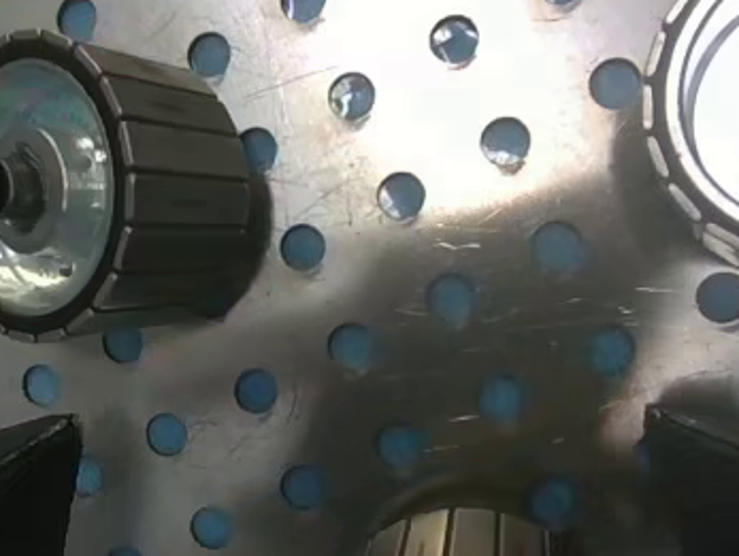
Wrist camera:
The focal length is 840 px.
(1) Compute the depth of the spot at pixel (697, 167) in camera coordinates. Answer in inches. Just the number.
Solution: 4.0
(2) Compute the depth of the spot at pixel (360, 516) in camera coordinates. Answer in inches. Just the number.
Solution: 4.5
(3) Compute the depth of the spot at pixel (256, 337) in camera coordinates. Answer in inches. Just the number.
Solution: 4.6
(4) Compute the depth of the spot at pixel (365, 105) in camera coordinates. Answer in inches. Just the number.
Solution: 4.6
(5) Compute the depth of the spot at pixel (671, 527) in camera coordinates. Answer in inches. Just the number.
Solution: 4.3
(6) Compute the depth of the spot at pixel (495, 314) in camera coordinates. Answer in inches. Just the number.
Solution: 4.4
